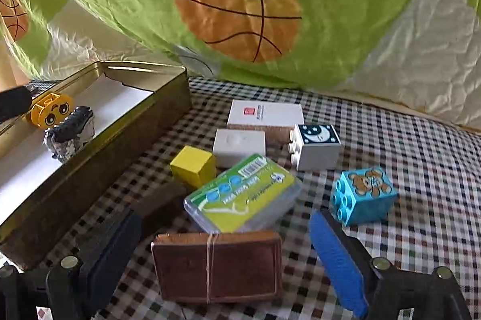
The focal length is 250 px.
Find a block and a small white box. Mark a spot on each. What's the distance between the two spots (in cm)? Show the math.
Block: at (365, 194), depth ≈ 15.3 cm
Small white box: at (233, 145), depth ≈ 22.0 cm
Offset across the image ≈ 9.8 cm
Depth offset = 22.0 - 15.3 = 6.7 cm
Distance = sqrt(offset across the image^2 + depth offset^2) = sqrt(9.8^2 + 6.7^2) = 11.9 cm
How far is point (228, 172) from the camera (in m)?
0.188
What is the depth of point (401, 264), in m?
0.132
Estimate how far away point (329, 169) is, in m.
0.215
